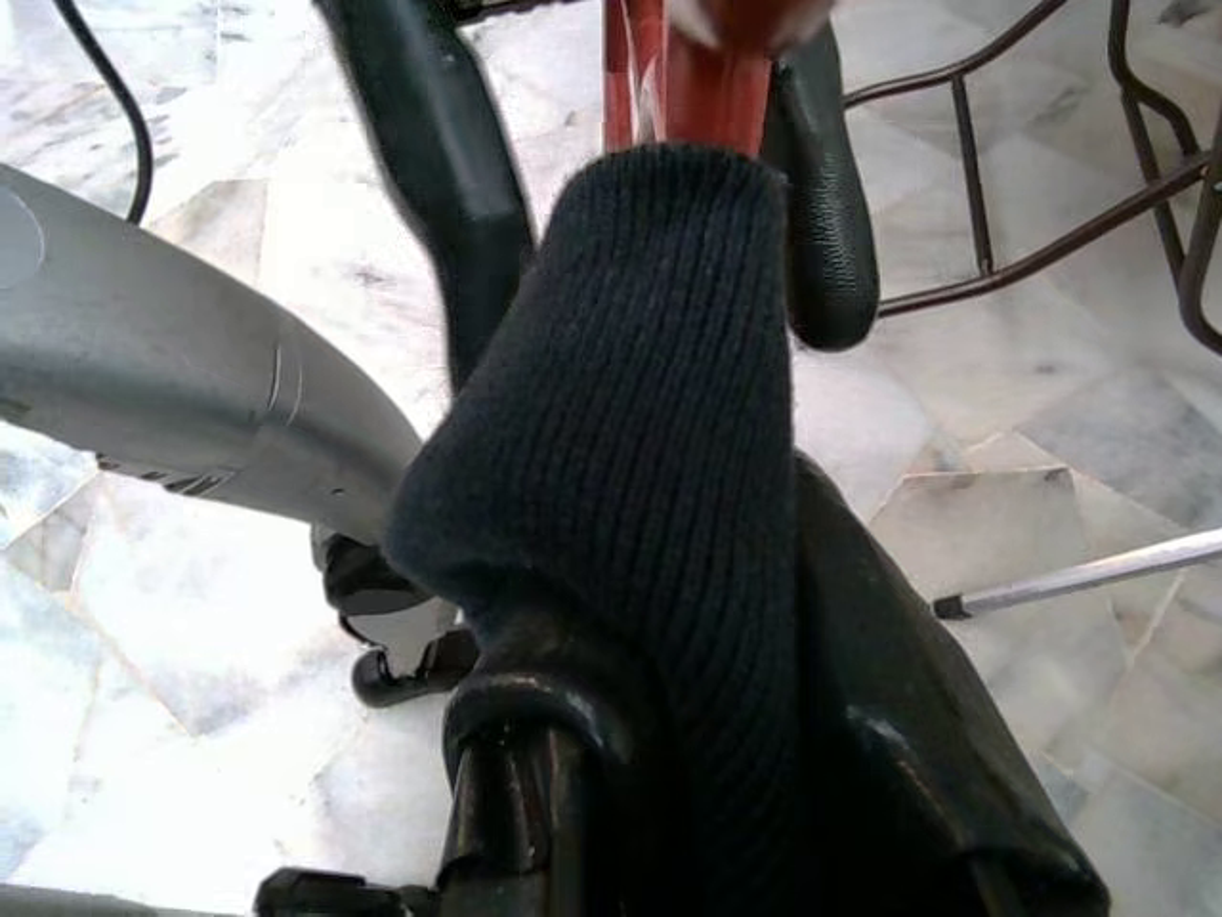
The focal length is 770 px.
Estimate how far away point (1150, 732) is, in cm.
82.6
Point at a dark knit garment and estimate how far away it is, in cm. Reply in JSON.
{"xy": [608, 459], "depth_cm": 5.8}
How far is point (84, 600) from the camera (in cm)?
85.3
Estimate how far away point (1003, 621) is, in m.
0.867
